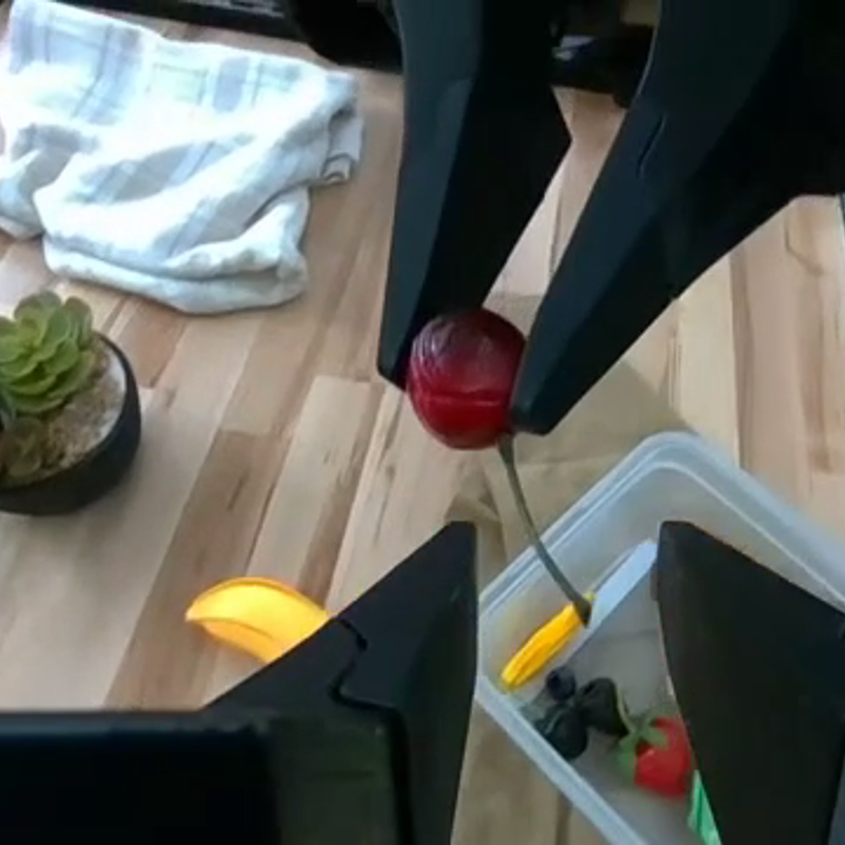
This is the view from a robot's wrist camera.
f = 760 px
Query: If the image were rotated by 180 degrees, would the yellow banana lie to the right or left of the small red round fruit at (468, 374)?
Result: right
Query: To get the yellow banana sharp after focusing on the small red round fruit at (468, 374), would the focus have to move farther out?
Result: yes
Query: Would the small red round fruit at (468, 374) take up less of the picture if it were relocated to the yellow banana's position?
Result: yes
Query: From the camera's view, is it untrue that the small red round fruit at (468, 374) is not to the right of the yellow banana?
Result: yes
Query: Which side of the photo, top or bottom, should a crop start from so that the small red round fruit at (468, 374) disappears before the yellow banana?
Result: top
